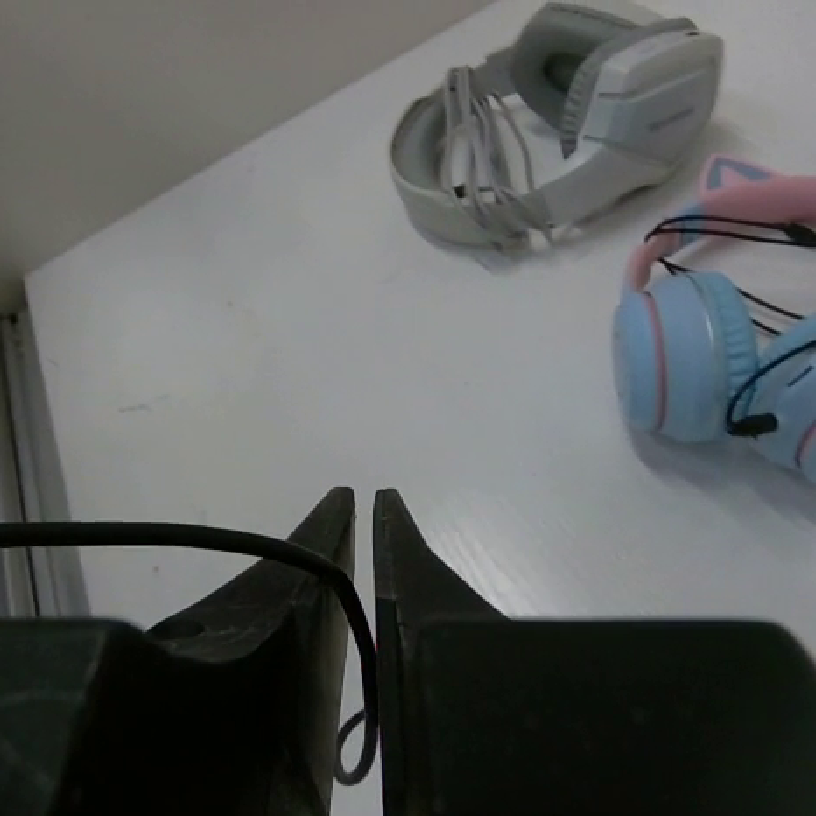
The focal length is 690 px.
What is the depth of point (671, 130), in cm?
42.2
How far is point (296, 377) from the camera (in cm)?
46.3
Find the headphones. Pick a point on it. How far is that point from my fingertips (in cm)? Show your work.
Where the fingertips would meet: pixel (362, 503), depth ≈ 14.9 cm
Headphones: pixel (622, 77), depth ≈ 39.8 cm
Forward = object depth - fingertip depth = 39.8 - 14.9 = 24.9 cm
Right of the fingertips ≈ 14.2 cm
Down from the fingertips ≈ -21.6 cm
Straight-line distance = sqrt(forward^2 + right^2 + down^2) = sqrt(24.9^2 + 14.2^2 + (-21.6)^2) = 35.9 cm
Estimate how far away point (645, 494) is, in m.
0.339
